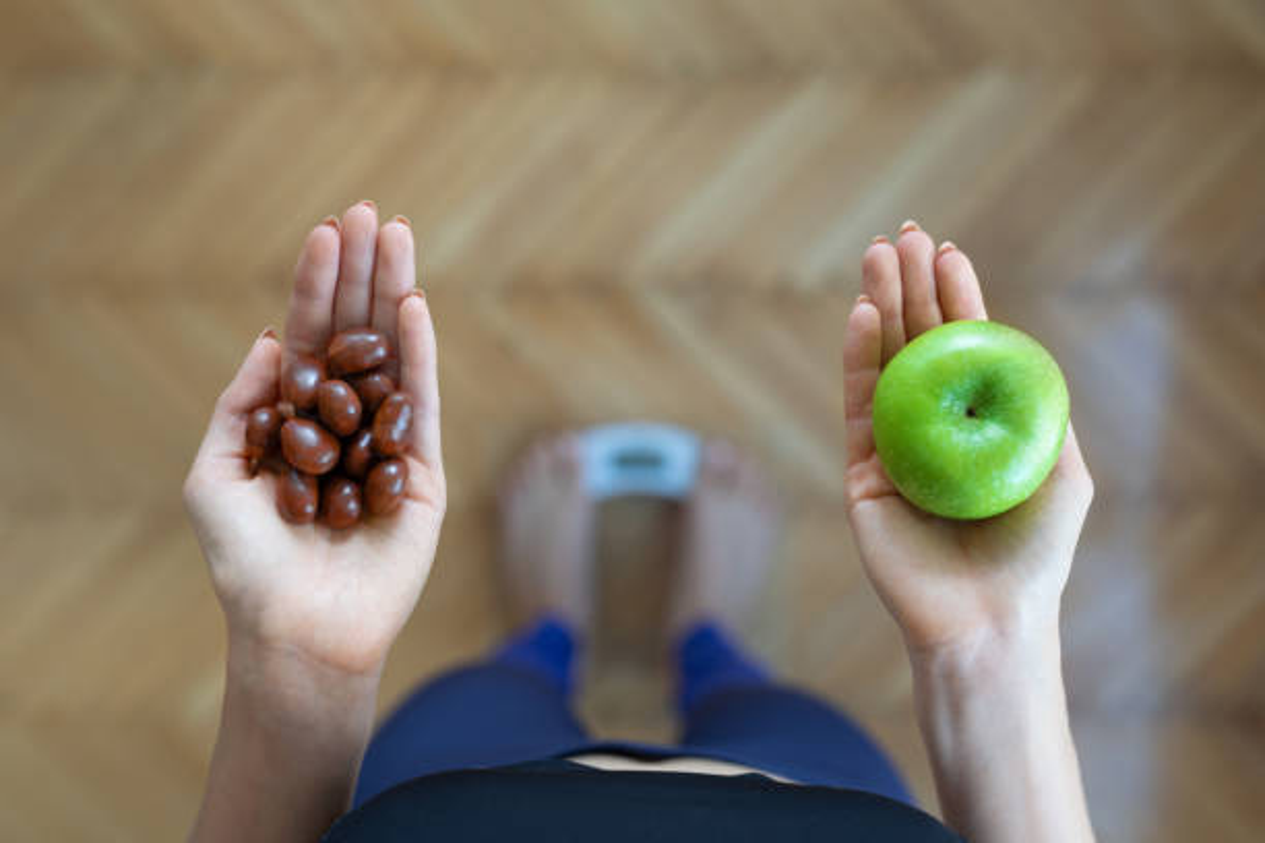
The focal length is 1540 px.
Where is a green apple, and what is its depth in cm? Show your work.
Location: (970, 418)
Edge pixels: (912, 503), (1028, 335)
Span in pixels = sqrt((1028 - 912)^2 + (503 - 335)^2) = 204 px
Physical span: about 7.8 cm
Depth = focal length * physical span / span in pixels = 1540 * 7.8 / 204 = 58.9 cm
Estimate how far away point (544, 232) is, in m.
0.887
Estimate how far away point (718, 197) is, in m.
0.885
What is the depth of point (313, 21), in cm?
88.0
